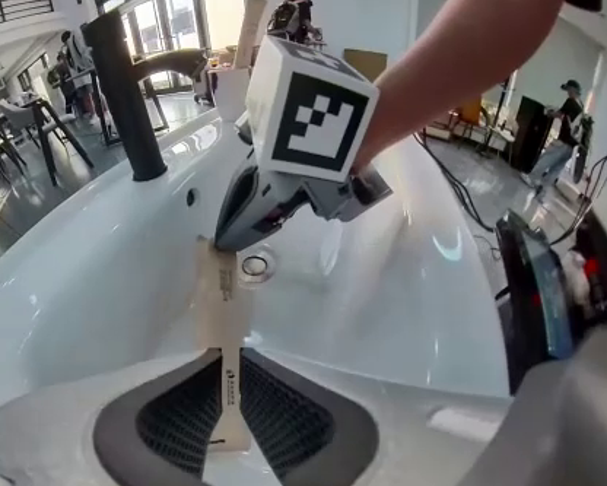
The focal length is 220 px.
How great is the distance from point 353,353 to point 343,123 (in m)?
0.210

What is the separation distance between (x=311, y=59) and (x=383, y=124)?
0.256 ft

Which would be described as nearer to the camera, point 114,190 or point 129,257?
point 129,257

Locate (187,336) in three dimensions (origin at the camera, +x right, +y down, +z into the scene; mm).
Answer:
(-115, 100, 197)

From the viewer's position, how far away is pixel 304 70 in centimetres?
9.9

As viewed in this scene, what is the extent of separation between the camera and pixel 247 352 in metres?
0.094

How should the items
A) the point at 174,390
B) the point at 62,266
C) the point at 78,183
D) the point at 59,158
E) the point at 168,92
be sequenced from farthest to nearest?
the point at 168,92 > the point at 59,158 > the point at 78,183 > the point at 62,266 > the point at 174,390

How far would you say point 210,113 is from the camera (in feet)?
1.226

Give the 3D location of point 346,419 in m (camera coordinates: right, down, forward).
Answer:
(0.016, 0.053, 0.060)

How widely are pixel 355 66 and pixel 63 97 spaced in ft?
18.818

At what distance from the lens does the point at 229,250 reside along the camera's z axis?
0.735 feet

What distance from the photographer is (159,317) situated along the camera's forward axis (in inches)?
7.07

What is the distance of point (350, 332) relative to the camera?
0.244 meters

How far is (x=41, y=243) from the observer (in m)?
0.114

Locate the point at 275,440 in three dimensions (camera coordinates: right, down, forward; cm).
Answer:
(-0.6, 8.5, 7.8)

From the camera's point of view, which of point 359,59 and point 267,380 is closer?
point 267,380

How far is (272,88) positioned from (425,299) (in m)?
0.221

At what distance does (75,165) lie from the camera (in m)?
1.213

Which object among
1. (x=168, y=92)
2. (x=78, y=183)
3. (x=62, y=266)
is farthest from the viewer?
(x=168, y=92)

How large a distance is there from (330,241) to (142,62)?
1.031ft

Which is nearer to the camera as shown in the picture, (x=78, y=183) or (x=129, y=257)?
(x=129, y=257)

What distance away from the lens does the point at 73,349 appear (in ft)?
0.304

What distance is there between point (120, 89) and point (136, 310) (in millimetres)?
217
